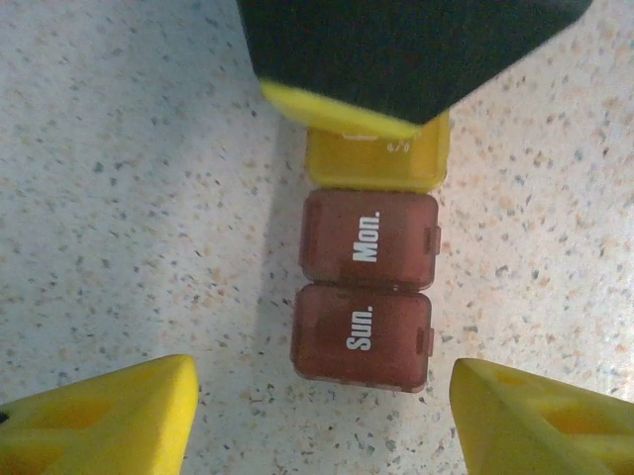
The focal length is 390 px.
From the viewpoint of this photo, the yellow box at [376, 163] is 4.5in away.
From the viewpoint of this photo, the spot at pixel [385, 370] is 4.3in away.
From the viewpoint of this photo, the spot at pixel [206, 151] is 5.8in away.
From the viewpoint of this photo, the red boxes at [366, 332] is 4.4in away.
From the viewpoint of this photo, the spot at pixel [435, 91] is 2.9in away.
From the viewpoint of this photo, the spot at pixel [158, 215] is 5.8in away.
